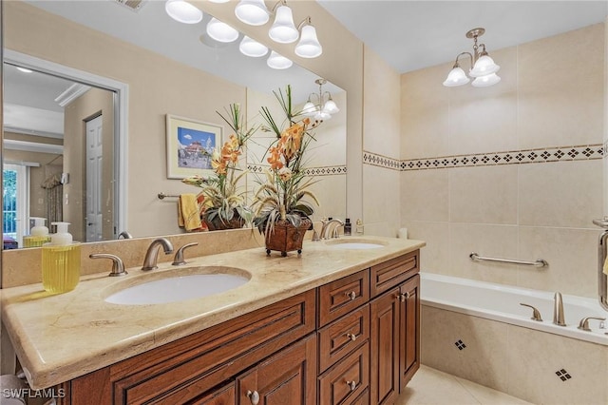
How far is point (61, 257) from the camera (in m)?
0.802
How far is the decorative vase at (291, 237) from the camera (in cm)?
135.5
